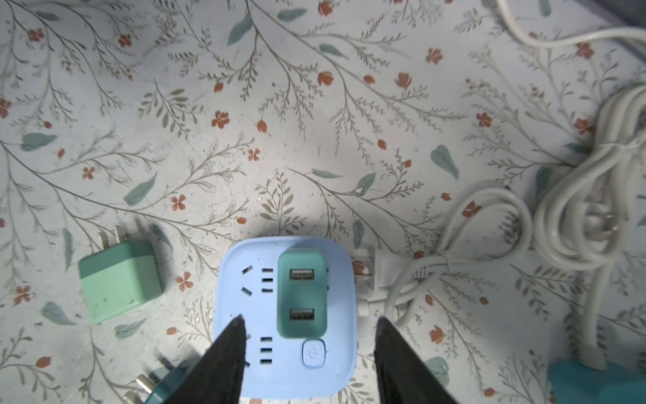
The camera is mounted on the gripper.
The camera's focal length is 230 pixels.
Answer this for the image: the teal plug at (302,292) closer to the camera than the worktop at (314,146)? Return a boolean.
true
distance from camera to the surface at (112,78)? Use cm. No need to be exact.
about 21 centimetres
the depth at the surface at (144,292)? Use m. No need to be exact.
about 0.17 metres
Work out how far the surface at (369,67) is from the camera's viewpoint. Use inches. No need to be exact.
about 9 inches
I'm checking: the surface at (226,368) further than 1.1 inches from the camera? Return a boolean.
true
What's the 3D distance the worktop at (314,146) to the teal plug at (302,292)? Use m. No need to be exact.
about 0.13 metres
